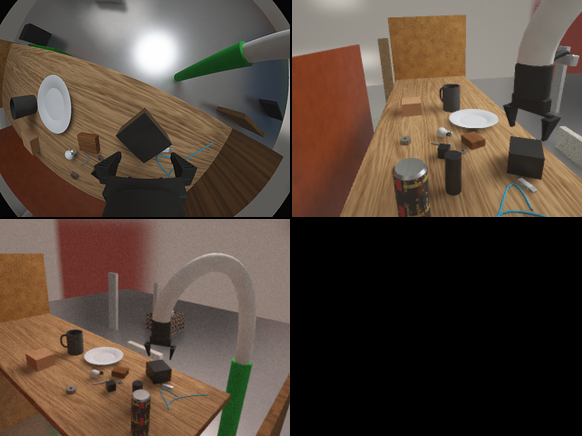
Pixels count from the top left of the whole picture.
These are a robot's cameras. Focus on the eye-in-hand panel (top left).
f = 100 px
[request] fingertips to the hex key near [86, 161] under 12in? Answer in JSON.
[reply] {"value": true}
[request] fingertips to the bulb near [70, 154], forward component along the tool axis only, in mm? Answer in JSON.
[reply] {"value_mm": 65}
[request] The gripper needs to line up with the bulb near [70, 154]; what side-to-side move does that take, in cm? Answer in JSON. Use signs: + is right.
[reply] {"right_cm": -23.2}
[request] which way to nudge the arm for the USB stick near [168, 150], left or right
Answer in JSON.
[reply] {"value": "right"}
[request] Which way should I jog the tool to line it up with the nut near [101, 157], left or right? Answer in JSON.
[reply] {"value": "left"}
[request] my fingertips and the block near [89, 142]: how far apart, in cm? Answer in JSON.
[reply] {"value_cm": 16.3}
